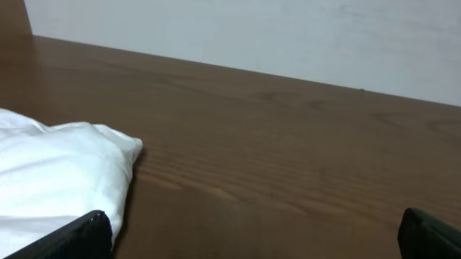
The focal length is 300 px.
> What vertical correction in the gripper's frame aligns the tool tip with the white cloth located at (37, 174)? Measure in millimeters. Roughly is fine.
down: 79
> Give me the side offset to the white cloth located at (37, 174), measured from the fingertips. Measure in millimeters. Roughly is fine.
left: 177
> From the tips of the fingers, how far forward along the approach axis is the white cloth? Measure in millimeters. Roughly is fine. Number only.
132
